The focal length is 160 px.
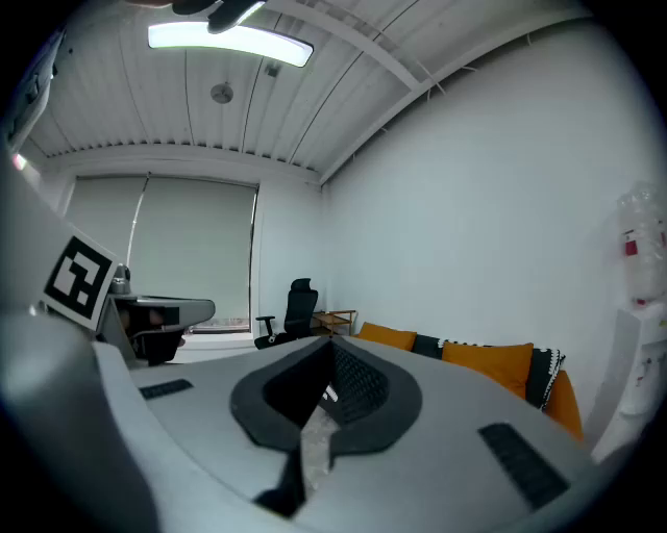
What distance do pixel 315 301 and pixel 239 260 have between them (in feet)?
3.811

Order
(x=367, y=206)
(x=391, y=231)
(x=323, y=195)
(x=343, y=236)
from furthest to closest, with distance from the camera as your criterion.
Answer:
(x=323, y=195) → (x=343, y=236) → (x=367, y=206) → (x=391, y=231)

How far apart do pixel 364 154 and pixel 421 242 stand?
53.77 inches

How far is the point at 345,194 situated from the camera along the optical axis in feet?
6.572

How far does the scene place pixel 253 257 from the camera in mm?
1844

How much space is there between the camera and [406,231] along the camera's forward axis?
4.031ft

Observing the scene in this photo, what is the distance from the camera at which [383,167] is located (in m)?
1.463

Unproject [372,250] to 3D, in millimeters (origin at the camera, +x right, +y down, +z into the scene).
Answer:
(391, -115, 1548)

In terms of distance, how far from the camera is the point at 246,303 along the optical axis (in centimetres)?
188.1

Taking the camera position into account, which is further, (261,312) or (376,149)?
(261,312)

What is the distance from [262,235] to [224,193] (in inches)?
35.53

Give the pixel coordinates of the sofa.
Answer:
(490, 364)

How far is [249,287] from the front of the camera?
1.902 m

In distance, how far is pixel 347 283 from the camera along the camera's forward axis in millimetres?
1856

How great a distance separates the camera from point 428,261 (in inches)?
41.48

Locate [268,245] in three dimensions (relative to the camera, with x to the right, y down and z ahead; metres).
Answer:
(-0.850, -0.217, 1.952)

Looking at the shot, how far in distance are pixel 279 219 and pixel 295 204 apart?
343mm

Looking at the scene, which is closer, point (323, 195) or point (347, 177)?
point (347, 177)
